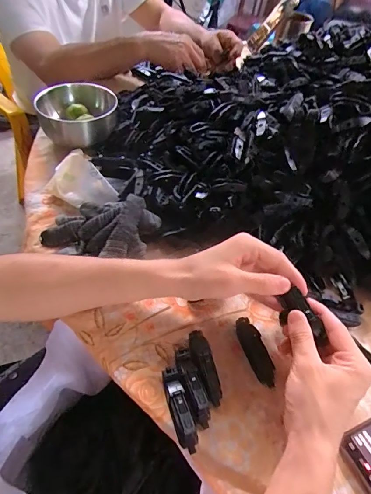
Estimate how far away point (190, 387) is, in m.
0.32
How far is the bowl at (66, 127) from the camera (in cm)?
53.6
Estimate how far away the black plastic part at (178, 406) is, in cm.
32.0
